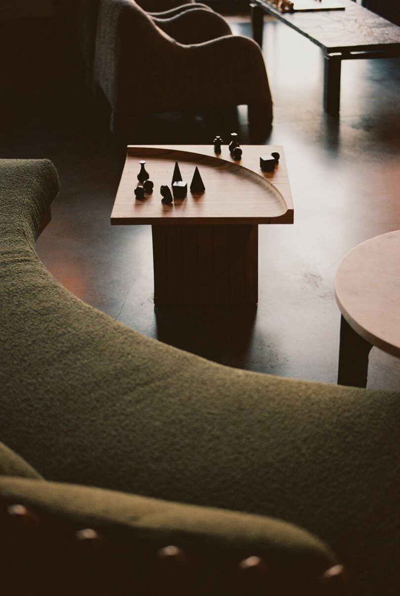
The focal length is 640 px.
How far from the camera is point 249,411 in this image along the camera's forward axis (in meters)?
1.53

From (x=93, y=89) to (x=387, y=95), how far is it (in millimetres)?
2684

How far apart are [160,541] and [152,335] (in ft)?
6.22

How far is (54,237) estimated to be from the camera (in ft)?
11.9

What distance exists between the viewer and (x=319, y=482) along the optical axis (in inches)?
52.3

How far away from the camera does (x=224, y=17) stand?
29.3 feet

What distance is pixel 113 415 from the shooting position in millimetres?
1508

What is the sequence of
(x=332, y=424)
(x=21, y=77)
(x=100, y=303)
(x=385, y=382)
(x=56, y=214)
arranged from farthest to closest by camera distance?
1. (x=21, y=77)
2. (x=56, y=214)
3. (x=100, y=303)
4. (x=385, y=382)
5. (x=332, y=424)

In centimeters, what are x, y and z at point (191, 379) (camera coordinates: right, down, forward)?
(-2, 21, 164)

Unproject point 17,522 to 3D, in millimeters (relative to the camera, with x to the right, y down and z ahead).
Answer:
(-246, 302, 858)

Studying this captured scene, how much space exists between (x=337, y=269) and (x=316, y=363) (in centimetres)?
59

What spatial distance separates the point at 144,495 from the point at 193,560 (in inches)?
17.3

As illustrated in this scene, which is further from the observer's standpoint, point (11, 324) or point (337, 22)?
point (337, 22)

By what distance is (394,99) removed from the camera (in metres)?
5.68

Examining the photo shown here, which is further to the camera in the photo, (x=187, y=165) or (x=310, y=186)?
(x=310, y=186)

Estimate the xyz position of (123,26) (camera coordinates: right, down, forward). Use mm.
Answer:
(-565, -2011, 4707)

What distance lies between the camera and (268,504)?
126cm

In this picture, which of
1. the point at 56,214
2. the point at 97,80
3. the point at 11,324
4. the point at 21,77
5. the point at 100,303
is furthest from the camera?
the point at 21,77

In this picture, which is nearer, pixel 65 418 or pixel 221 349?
pixel 65 418

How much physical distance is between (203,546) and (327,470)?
0.57 metres

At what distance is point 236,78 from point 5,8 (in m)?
5.61

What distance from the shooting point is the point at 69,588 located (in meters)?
0.90

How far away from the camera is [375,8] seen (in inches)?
323
